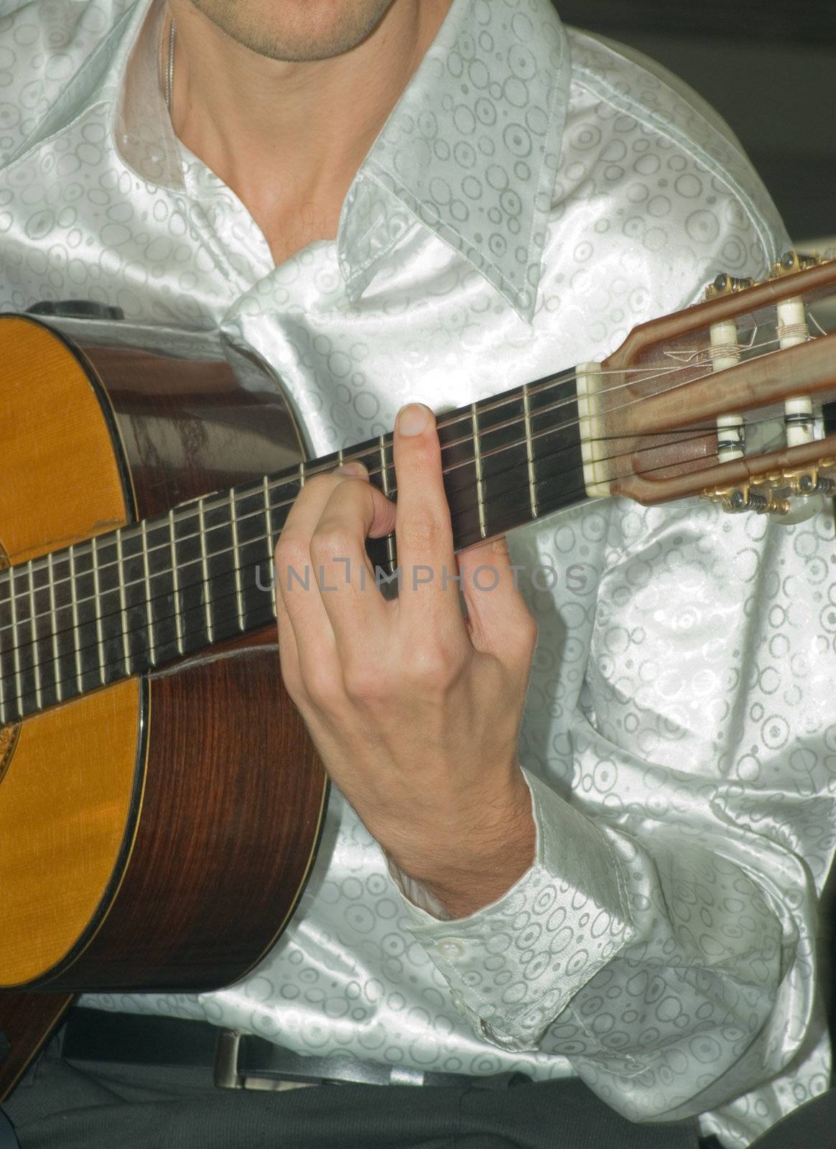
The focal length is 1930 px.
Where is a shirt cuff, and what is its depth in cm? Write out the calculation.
Position in the image: (529, 928)
Edge pixels: (465, 1016), (601, 832)
Span in pixels = sqrt((601 - 465)^2 + (1016 - 832)^2) = 229 px
True span ≈ 8.6 cm
Depth = focal length * true span / span in pixels = 1930 * 8.6 / 229 = 72.5 cm
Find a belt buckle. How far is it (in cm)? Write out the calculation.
Position in the image: (237, 1078)
Edge pixels: (215, 1051), (303, 1089)
Span in pixels = sqrt((303 - 215)^2 + (1089 - 1051)^2) = 96 px
True span ≈ 4.2 cm
Depth = focal length * true span / span in pixels = 1930 * 4.2 / 96 = 84.4 cm
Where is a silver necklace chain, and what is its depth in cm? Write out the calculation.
Position in the image: (170, 69)
Edge pixels: (169, 114), (172, 17)
Span in pixels = sqrt((172 - 169)^2 + (114 - 17)^2) = 97 px
True span ≈ 4.7 cm
Depth = focal length * true span / span in pixels = 1930 * 4.7 / 97 = 93.5 cm
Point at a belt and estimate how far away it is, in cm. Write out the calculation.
Position in the image: (233, 1055)
Edge pixels: (64, 1031), (526, 1079)
Span in pixels = sqrt((526 - 64)^2 + (1079 - 1031)^2) = 464 px
True span ≈ 20.5 cm
Depth = focal length * true span / span in pixels = 1930 * 20.5 / 464 = 85.3 cm
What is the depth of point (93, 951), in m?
0.80
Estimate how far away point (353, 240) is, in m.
0.82
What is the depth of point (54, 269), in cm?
92.5
